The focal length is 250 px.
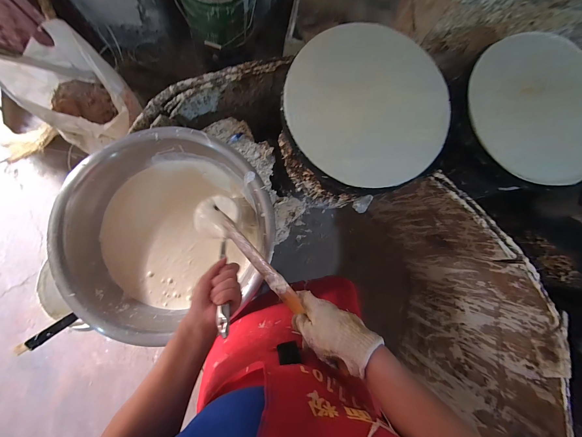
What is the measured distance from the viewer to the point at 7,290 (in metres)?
1.239

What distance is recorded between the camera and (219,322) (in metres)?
0.350

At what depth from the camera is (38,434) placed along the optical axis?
115.1 centimetres

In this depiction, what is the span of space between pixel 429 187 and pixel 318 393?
0.647m

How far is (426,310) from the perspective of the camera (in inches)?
47.92

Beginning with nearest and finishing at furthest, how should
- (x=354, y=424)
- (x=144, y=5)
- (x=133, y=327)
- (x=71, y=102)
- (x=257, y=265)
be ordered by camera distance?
1. (x=354, y=424)
2. (x=257, y=265)
3. (x=133, y=327)
4. (x=71, y=102)
5. (x=144, y=5)

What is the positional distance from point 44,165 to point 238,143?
125.8cm

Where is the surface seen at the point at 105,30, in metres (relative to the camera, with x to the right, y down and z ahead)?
(-0.941, -0.952, 1.257)

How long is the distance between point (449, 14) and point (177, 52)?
1.392 metres

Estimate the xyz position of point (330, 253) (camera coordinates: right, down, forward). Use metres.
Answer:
(0.227, 0.198, 1.412)

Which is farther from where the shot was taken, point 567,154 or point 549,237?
point 549,237

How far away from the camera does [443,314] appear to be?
1105 millimetres

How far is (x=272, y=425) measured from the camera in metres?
0.226

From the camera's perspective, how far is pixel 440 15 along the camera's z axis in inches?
28.88

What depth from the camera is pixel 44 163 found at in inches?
51.45

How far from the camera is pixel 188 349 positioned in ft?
1.152

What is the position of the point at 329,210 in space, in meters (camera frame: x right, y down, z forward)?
(0.225, -0.045, 1.445)

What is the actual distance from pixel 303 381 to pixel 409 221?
3.159 feet

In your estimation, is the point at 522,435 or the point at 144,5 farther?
the point at 144,5

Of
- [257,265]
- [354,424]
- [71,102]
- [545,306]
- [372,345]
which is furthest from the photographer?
[71,102]

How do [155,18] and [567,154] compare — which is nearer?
[567,154]

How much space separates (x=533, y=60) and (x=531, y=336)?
2.415ft

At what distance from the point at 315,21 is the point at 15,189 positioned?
1.858 metres
